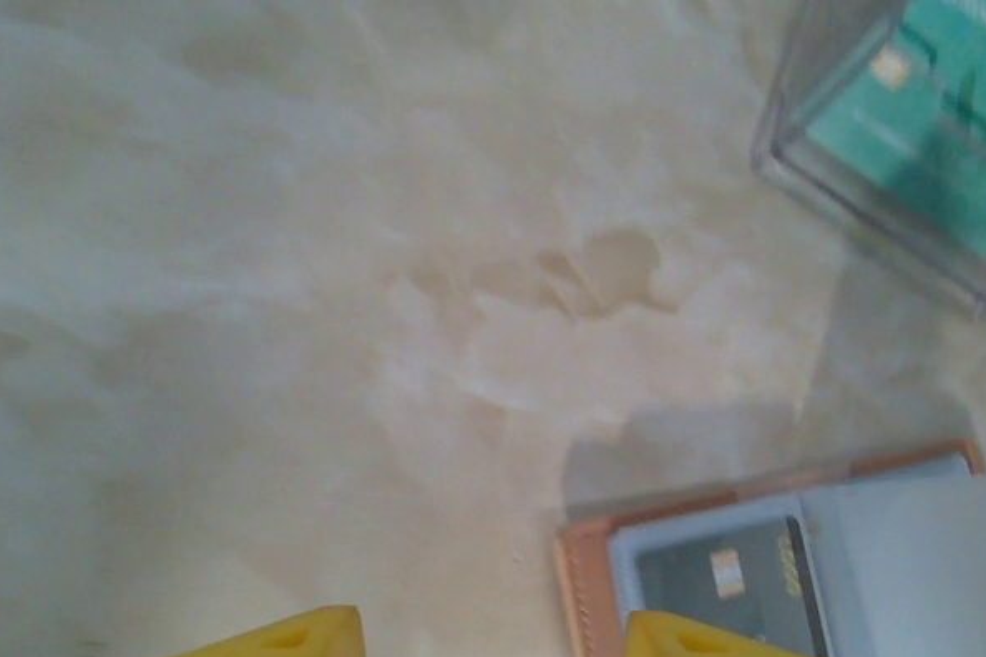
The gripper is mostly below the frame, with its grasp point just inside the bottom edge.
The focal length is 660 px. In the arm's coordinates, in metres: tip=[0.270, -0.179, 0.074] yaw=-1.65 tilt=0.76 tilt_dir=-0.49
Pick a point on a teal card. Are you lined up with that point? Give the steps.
Teal card: at (932, 133)
Where the gripper would land if lowered vertically: (396, 609)
Gap right in the picture ≈ 0.159 m
Gap up in the picture ≈ 0.144 m
Picture right, in the arm's axes = (cos(yaw), sin(yaw)) = (cos(-1.65), sin(-1.65)) = (-0.079, -0.997)
Picture up, in the arm's axes = (-sin(yaw), cos(yaw)) = (0.997, -0.079)
Move = gap right · picture right + gap up · picture up = 0.159 · (-0.079, -0.997) + 0.144 · (0.997, -0.079) = (0.131, -0.170) m
New position = tip + move = (0.270, -0.179) + (0.131, -0.170) = (0.401, -0.349) m
Distance to move = √(0.131² + (-0.170)²) = 0.215 m
Lined up (within 0.02 m)? 0.215 ≥ 0.02, so no
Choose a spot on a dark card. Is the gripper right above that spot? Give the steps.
Dark card: at (734, 581)
Where the gripper would land if lowered vertically: (396, 609)
Gap right in the picture ≈ 0.088 m
Gap up in the picture ≈ 0.007 m
Picture right, in the arm's axes = (cos(yaw), sin(yaw)) = (cos(-1.65), sin(-1.65)) = (-0.079, -0.997)
Picture up, in the arm's axes = (-sin(yaw), cos(yaw)) = (0.997, -0.079)
Move = gap right · picture right + gap up · picture up = 0.088 · (-0.079, -0.997) + 0.007 · (0.997, -0.079) = (0.000, -0.088) m
New position = tip + move = (0.270, -0.179) + (0.000, -0.088) = (0.270, -0.267) m
Distance to move = √(0.000² + (-0.088)²) = 0.088 m
Lined up (within 0.02 m)? 0.088 ≥ 0.02, so no
